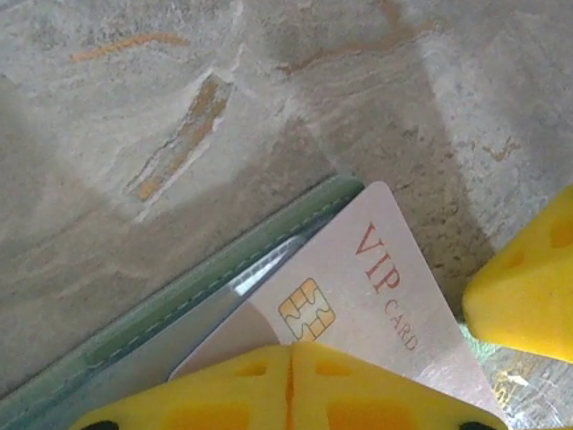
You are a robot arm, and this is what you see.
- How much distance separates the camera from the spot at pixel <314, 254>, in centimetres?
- Roughly 9.6 cm.
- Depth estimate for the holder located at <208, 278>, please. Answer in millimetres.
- Depth: 89 mm.
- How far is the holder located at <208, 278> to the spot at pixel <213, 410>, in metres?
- Best guess: 0.023 m.
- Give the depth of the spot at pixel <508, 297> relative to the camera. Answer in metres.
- Roughly 0.117 m.
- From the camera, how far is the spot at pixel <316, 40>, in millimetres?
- It's roughly 95 mm from the lens.
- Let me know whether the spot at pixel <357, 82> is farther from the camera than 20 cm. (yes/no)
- No
